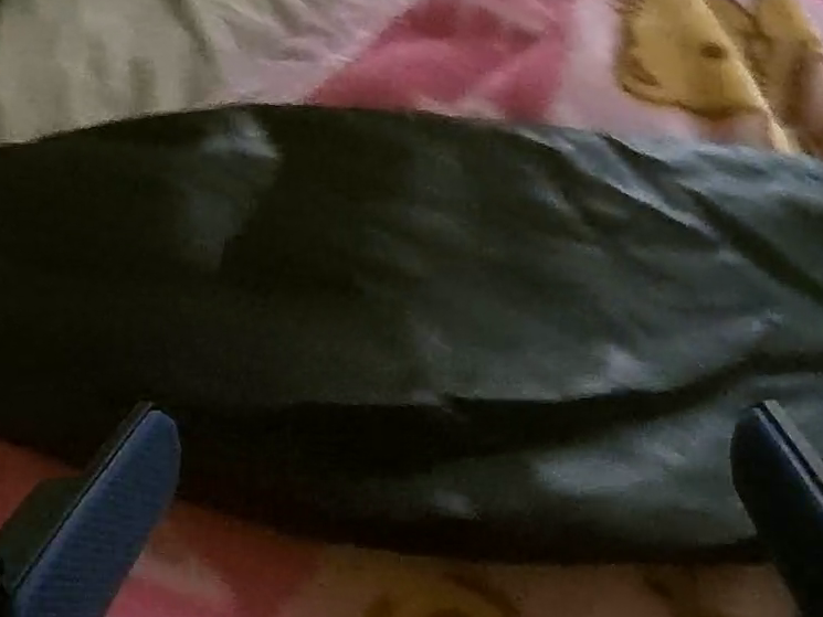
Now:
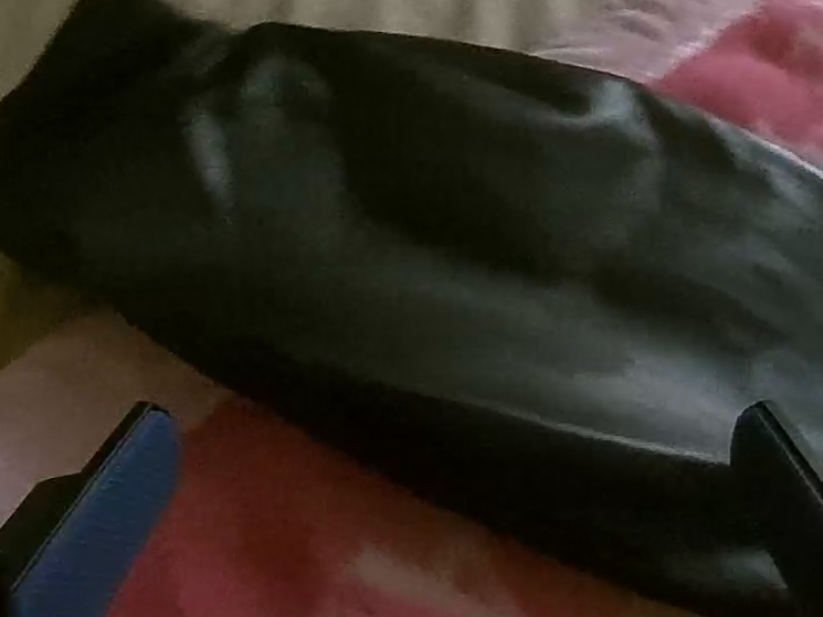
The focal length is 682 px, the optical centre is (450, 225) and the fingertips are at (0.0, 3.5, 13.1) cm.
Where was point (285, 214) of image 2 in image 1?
out of view
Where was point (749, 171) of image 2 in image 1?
[380, 145]
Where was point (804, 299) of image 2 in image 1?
[458, 238]
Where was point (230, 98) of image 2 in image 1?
out of view
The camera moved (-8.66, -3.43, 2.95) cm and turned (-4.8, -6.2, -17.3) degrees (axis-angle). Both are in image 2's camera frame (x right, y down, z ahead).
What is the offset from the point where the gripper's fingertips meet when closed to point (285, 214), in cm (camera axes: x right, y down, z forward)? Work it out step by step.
Same point in image 1: out of view, so can't triangulate
Depth ≈ 15.7 cm
Right of the camera = (x - centre x) * depth / focal length = (285 - 450) * 15.7 / 682 = -3.8 cm
Down from the camera = (y - centre y) * depth / focal length = (214 - 225) * 15.7 / 682 = -0.3 cm
Offset = (right, down, depth) - fingertips = (-3.8, -0.3, 15.7) - (0.0, 3.5, 13.1) = (-3.8, -3.8, 2.6) cm
If I closed now, would that point be between the fingertips? no
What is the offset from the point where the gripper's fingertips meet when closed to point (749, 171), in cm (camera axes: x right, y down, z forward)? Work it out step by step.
Same point in image 1: (380, 145)
Lens distortion: too large to triangulate
Depth ≈ 21.0 cm
Right of the camera ≈ 9.9 cm
Down from the camera ≈ -1.8 cm
Offset = (right, down, depth) - fingertips = (9.9, -1.8, 21.0) - (0.0, 3.5, 13.1) = (9.9, -5.3, 7.9) cm
If I closed now, would that point be between the fingertips? no
